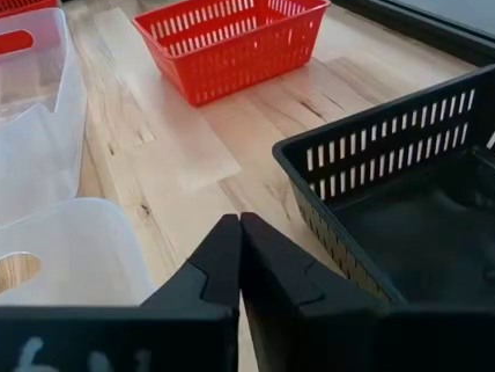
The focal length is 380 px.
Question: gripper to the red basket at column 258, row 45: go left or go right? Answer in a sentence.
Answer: Compared with the jaws, the red basket at column 258, row 45 is off to the right.

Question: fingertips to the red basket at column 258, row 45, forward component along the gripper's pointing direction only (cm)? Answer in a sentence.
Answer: Looking down the gripper's axis, the fingertips are behind the red basket at column 258, row 45 by 23.9 cm.

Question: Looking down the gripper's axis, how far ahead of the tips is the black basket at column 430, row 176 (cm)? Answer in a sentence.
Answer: The forward distance from the fingertips along the approach axis to the black basket at column 430, row 176 is 12.3 cm.

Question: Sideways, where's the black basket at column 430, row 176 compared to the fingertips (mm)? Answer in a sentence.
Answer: Seen from the wrist camera, the black basket at column 430, row 176 is offset from the fingertips by 135 mm right.

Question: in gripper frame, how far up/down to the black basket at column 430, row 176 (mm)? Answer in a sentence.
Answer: The gripper's vertical error to the black basket at column 430, row 176, expressed in its own frame, is 34 mm down.

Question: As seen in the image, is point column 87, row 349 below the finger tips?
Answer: Yes.

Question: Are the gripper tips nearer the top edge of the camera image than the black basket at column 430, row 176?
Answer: No.

